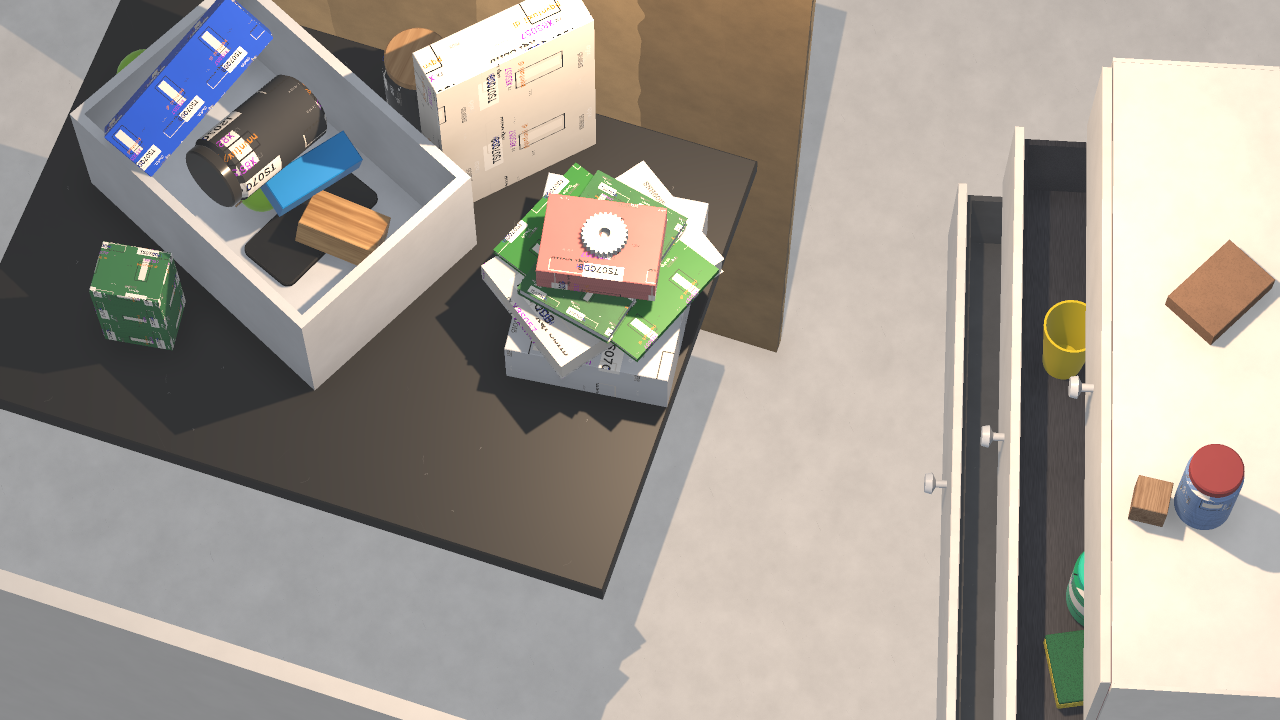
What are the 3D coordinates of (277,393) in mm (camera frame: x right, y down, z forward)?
(-413, 38, 3827)

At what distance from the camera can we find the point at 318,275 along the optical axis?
3.884m

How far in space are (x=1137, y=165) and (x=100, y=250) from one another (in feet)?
4.055

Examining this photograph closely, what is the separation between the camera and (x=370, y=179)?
393.5 centimetres

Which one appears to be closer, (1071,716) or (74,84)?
(1071,716)

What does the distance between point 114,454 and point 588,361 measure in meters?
1.223

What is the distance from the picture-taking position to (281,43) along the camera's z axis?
3.886m

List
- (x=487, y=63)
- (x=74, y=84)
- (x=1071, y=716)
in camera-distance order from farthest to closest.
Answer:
(x=74, y=84) > (x=1071, y=716) > (x=487, y=63)

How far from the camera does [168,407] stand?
3.819 metres

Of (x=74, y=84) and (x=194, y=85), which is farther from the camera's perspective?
(x=74, y=84)

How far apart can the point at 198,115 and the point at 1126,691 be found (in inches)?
48.14

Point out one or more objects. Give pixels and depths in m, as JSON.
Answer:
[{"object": "box", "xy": [137, 295], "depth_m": 3.732}]

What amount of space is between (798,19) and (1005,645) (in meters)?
0.781

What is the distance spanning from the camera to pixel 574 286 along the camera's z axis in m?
3.721

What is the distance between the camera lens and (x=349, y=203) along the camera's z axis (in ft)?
12.708

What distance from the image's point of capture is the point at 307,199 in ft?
12.695

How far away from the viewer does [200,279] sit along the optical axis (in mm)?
3866

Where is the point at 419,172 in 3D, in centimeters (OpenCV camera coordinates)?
(-25.2, -21.4, 383.7)
